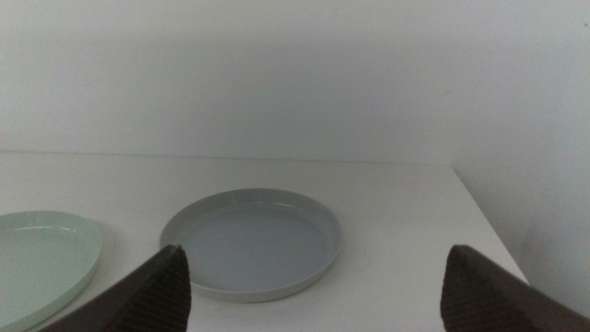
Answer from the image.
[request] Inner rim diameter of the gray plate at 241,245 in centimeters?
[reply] about 17.2 centimetres
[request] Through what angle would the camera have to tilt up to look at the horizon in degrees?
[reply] about 24°
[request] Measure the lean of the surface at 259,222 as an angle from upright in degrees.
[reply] about 90°
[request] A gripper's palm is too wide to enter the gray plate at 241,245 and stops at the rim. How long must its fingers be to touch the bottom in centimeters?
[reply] about 1.7 centimetres
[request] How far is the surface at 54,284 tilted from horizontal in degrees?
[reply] about 1°
